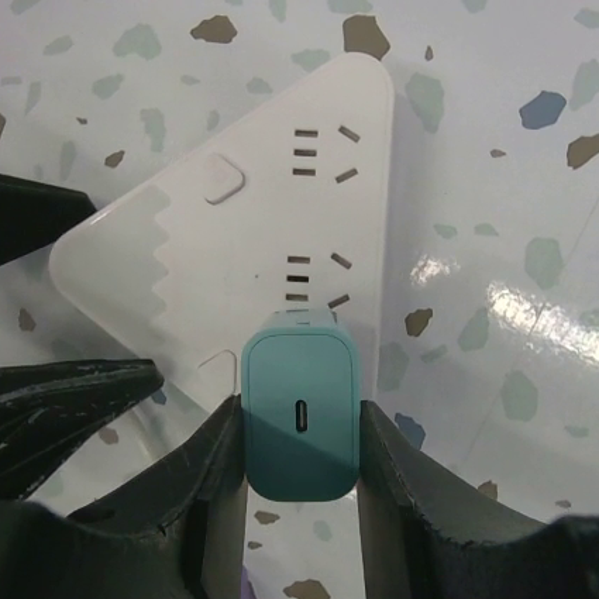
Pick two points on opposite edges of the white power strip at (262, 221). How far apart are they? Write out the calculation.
True size ≈ 9.8 cm
Edge pixels: (96, 213), (386, 228)
Apparent size = √((386 − 96)² + (228 − 213)²) = 290 px
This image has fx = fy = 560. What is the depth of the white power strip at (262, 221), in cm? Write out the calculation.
Distance from the camera = focal length × true size / apparent size = 560 × 9.8 / 290 = 18.9 cm
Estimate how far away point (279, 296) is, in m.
0.187
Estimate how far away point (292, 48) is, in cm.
21.6
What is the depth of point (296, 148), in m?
0.182
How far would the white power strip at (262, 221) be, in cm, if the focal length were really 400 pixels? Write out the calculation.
Distance from the camera = focal length × true size / apparent size = 400 × 9.8 / 290 = 13.5 cm
